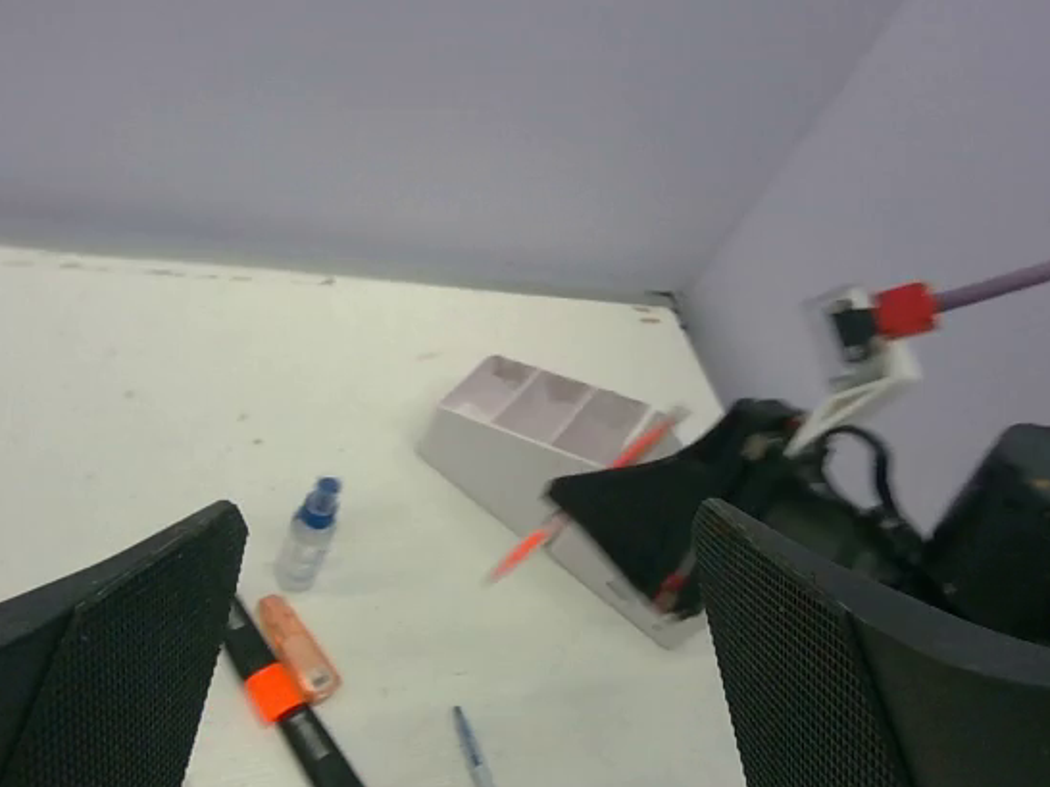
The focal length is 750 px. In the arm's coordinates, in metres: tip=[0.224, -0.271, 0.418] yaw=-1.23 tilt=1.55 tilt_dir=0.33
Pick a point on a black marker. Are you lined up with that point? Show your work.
Black marker: at (302, 724)
Spot straight below the gripper: below the picture
Gap right in the picture ≈ 0.014 m
Gap up in the picture ≈ 0.103 m
Picture right, in the arm's axes = (cos(yaw), sin(yaw)) = (cos(-1.23), sin(-1.23)) = (0.334, -0.942)
Picture up, in the arm's axes = (-sin(yaw), cos(yaw)) = (0.942, 0.334)
Move = gap right · picture right + gap up · picture up = 0.014 · (0.334, -0.942) + 0.103 · (0.942, 0.334) = (0.102, 0.021) m
Goal = tip + move = (0.224, -0.271) + (0.102, 0.021) = (0.326, -0.250) m
Length of the move = √(0.102² + 0.021²) = 0.104 m
Lined up (within 0.02 m)? 0.104 ≥ 0.02, so no
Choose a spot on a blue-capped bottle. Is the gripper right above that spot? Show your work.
Blue-capped bottle: at (310, 532)
Spot straight below the gripper: below the picture
Gap right in the picture ≈ -0.009 m
Gap up in the picture ≈ 0.203 m
Picture right, in the arm's axes = (cos(yaw), sin(yaw)) = (cos(-1.23), sin(-1.23)) = (0.334, -0.942)
Picture up, in the arm's axes = (-sin(yaw), cos(yaw)) = (0.942, 0.334)
Move = gap right · picture right + gap up · picture up = -0.009 · (0.334, -0.942) + 0.203 · (0.942, 0.334) = (0.188, 0.076) m
Goal = tip + move = (0.224, -0.271) + (0.188, 0.076) = (0.412, -0.195) m
Length of the move = √(0.188² + 0.076²) = 0.203 m
Lined up (within 0.02 m)? 0.203 ≥ 0.02, so no
